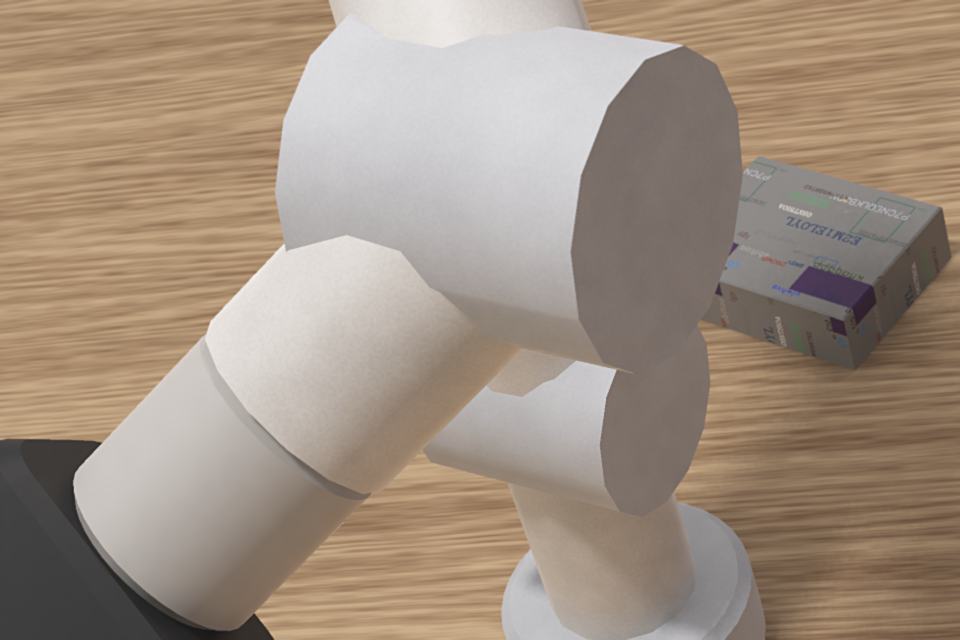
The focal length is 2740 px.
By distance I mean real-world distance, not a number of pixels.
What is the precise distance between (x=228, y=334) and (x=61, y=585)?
2.59 inches

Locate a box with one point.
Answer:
(825, 262)

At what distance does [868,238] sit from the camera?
3.563 feet

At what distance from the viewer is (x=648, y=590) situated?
0.94 m

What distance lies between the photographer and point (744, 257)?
109.7 centimetres

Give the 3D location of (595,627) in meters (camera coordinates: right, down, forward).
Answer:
(0.040, 0.106, 0.949)

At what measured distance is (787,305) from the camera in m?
1.07

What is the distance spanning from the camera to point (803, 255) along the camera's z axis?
108.8 cm

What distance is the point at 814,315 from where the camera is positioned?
3.494 feet

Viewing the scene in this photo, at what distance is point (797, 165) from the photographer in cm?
117.7

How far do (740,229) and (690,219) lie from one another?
0.53 metres

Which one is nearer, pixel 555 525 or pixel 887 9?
pixel 555 525

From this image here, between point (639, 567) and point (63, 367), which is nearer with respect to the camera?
point (639, 567)

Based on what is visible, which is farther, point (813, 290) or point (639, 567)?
point (813, 290)

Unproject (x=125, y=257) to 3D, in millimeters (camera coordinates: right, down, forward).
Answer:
(-161, -28, 1250)

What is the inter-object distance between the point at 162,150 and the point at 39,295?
0.10 meters

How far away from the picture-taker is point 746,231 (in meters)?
1.11

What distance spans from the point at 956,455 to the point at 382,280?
497mm
